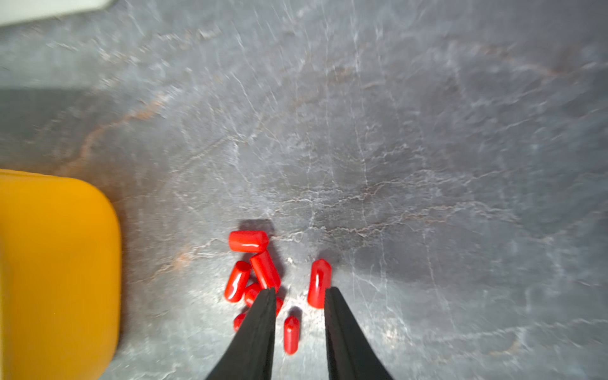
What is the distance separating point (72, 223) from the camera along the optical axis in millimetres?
124

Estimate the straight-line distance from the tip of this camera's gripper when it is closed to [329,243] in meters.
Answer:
0.038

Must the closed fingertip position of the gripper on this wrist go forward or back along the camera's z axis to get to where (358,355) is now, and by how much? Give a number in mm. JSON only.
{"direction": "back", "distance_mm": 35}

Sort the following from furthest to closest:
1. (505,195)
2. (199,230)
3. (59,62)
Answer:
(59,62) > (199,230) > (505,195)

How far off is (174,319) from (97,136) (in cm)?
13.9

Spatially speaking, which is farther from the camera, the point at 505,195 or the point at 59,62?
the point at 59,62

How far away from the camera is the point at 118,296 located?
6.09 inches

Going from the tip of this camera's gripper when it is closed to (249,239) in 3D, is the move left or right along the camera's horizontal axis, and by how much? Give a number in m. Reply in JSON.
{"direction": "left", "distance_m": 0.030}

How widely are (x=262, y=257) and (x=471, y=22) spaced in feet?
0.521

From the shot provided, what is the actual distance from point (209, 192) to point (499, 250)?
16.6 cm

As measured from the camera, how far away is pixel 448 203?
111mm

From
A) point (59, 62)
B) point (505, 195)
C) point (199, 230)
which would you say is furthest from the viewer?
point (59, 62)

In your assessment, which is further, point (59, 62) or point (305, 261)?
point (59, 62)

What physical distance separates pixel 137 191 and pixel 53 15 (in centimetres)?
14.2

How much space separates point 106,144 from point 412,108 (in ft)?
0.689

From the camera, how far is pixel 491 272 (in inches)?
4.23

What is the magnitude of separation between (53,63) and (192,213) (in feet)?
0.540

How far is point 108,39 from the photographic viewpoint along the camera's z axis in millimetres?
155

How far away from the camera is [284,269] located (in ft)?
0.430

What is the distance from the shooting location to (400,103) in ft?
0.373

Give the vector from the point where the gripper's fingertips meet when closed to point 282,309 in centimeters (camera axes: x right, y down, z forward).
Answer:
(-1.1, 2.2, 3.7)

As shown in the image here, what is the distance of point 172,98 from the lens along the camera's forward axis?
5.70 inches

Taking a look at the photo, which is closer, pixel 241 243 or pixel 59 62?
pixel 241 243

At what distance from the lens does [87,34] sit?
159mm

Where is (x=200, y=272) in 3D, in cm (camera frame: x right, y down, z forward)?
(-6.7, 5.6, 14.4)

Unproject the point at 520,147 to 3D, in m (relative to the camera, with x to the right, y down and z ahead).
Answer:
(0.107, -0.016, 0.103)

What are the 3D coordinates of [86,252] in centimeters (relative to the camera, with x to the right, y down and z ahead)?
(-12.9, 3.9, 12.9)
